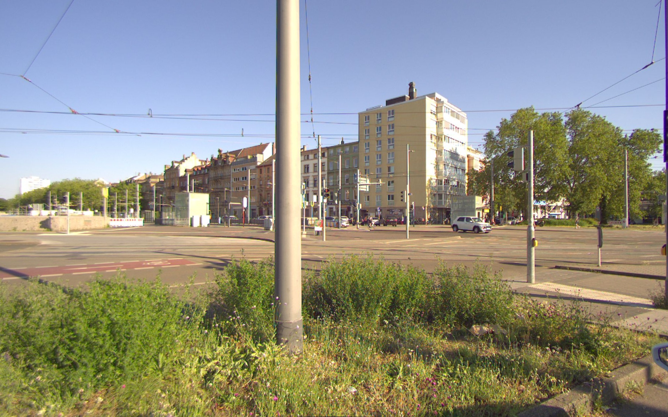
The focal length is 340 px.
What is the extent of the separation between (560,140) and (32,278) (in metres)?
64.1

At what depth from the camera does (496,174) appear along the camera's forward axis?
60440 mm

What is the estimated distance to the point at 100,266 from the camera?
9.74 meters

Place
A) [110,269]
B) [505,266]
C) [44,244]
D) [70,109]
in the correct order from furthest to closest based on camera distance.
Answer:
[44,244] > [70,109] > [505,266] > [110,269]

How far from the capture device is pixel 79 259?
11.2 m

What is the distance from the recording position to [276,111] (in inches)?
133

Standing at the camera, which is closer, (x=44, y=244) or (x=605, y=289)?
(x=605, y=289)

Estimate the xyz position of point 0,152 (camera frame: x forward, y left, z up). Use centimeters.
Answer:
(2046, 2005, 336)

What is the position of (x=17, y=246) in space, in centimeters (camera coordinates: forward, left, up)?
(1525, 1419, -154)

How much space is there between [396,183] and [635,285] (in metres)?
60.1

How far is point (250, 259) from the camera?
197 inches

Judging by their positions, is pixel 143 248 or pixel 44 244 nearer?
pixel 143 248

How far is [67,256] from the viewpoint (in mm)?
12096

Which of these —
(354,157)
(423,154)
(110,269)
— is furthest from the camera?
(354,157)

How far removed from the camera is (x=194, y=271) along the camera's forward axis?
914cm

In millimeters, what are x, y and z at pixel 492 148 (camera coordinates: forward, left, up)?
(63883, -29016, 11296)

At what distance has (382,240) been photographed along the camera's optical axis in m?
19.2

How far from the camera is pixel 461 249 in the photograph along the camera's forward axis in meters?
14.6

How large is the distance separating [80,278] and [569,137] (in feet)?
237

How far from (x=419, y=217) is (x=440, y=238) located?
140 feet

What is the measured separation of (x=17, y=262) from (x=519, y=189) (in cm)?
6388

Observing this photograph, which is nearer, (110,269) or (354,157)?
(110,269)

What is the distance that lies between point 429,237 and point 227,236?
13.1m
